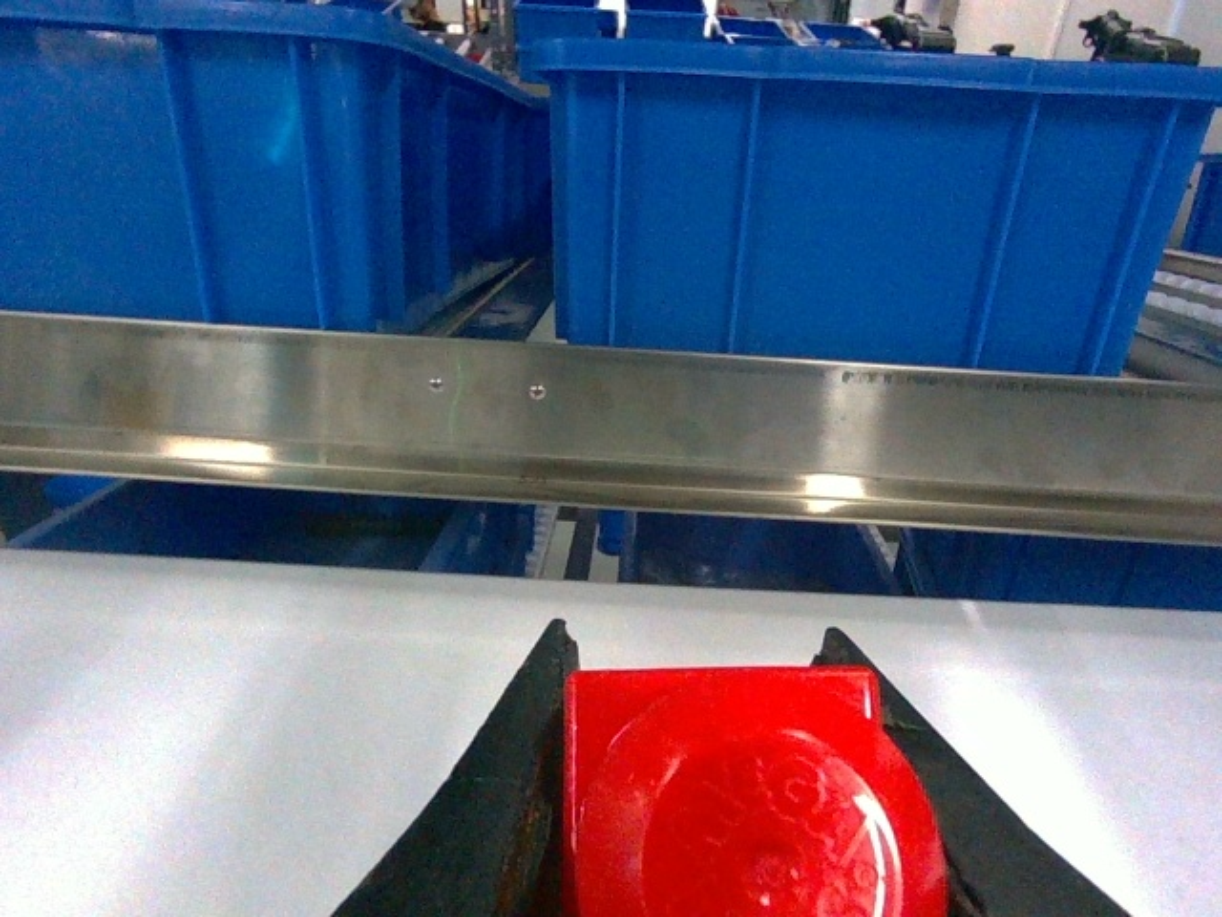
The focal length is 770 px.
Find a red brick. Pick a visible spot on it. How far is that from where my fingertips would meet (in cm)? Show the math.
Where the fingertips would meet: at (691, 648), depth ≈ 10.1 cm
Red brick: at (743, 784), depth ≈ 6.4 cm
Forward = object depth - fingertip depth = 6.4 - 10.1 = -3.7 cm
Right of the fingertips ≈ 0.1 cm
Down from the fingertips ≈ 0.3 cm
Straight-line distance = √(forward² + right² + down²) = √((-3.7)² + 0.1² + 0.3²) = 3.7 cm
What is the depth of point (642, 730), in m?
0.069
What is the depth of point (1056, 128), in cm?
37.4
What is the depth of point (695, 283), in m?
0.411
